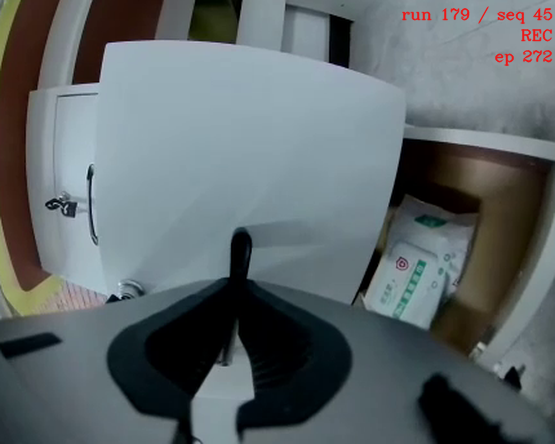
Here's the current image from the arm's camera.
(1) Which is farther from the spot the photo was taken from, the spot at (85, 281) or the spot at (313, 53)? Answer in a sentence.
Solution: Given the spot at (85, 281) and the spot at (313, 53), the farther one from the lens is the spot at (313, 53).
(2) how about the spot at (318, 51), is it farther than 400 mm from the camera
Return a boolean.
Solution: True
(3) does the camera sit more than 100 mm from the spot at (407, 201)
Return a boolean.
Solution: True
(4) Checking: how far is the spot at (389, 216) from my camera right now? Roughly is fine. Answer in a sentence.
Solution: The range from the camera to the spot at (389, 216) is 272 mm.
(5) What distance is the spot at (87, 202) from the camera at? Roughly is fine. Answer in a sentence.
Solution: The spot at (87, 202) lies at roughly 190 mm from the camera.
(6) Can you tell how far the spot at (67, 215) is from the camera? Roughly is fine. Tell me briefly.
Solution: The depth of the spot at (67, 215) is 167 mm.
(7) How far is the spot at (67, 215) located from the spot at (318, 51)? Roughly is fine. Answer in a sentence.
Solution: In the real scene, the spot at (67, 215) and the spot at (318, 51) are separated by 871 mm, point to point.
